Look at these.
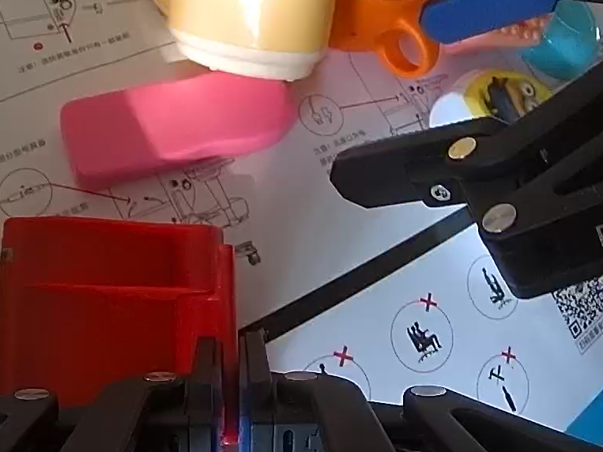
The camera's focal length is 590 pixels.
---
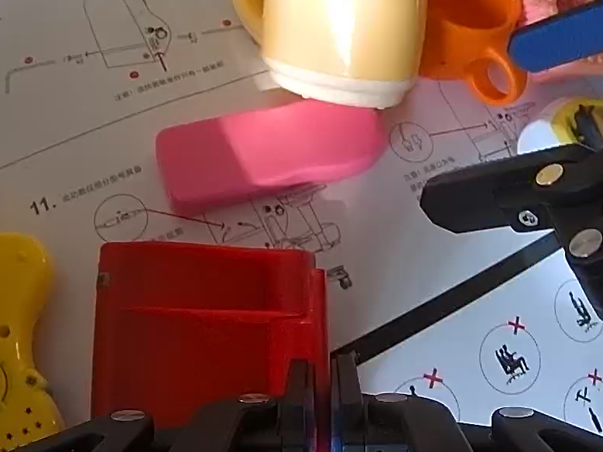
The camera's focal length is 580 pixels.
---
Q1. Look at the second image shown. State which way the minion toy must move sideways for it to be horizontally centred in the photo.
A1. left

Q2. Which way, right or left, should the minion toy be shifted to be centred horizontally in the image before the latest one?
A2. left

